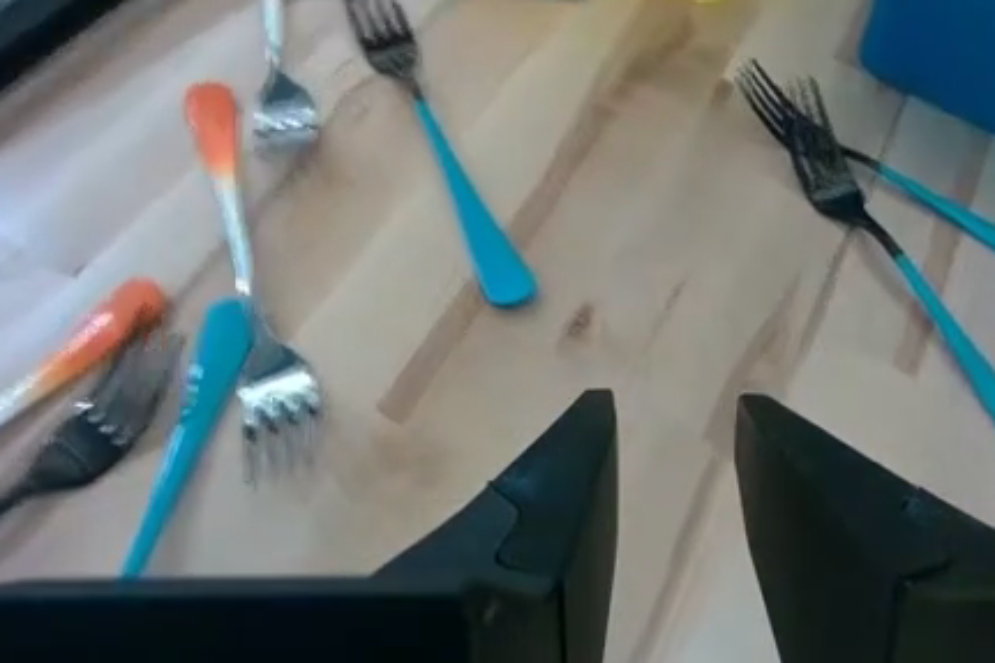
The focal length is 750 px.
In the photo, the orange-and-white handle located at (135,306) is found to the left of the gripper.
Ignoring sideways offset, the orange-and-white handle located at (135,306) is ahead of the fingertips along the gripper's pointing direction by 16.3 centimeters.
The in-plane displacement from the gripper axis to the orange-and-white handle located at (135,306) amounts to 19.0 centimeters left and 4.4 centimeters down.
